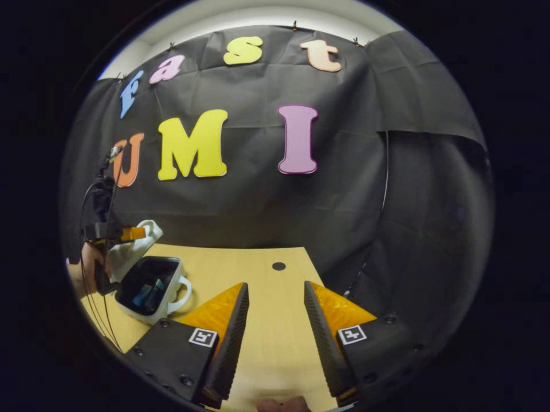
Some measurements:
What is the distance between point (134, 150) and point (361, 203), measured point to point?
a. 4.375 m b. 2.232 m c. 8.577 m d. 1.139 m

d.

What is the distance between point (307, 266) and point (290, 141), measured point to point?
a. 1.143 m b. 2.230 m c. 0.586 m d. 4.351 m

c.

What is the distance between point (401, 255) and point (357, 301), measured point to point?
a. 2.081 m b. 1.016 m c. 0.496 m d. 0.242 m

c.

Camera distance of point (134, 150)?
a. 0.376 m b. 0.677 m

b.

